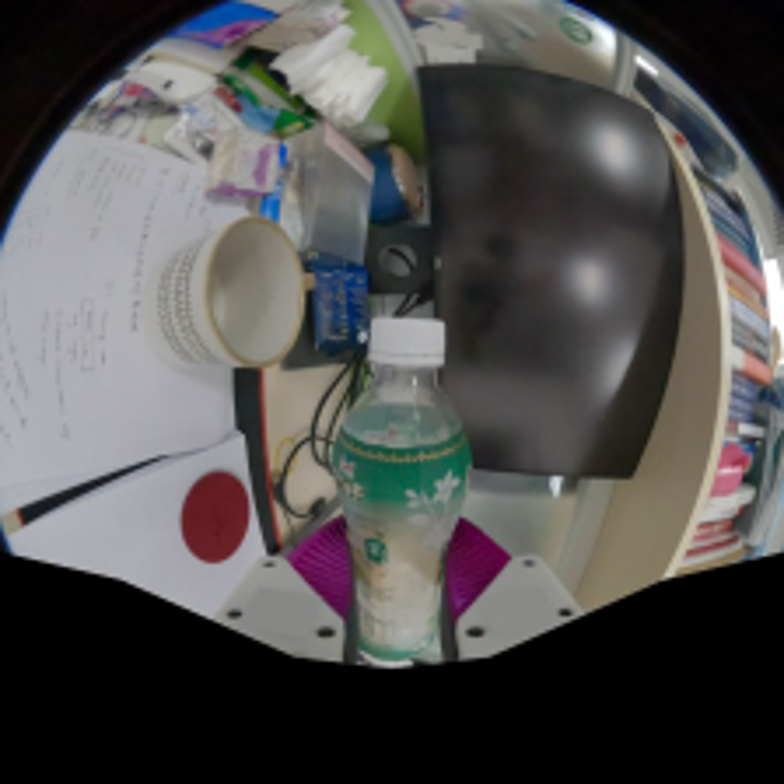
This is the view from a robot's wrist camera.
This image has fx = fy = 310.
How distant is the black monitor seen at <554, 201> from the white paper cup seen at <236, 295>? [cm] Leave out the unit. 32.1
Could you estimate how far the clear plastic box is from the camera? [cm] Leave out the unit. 25.1
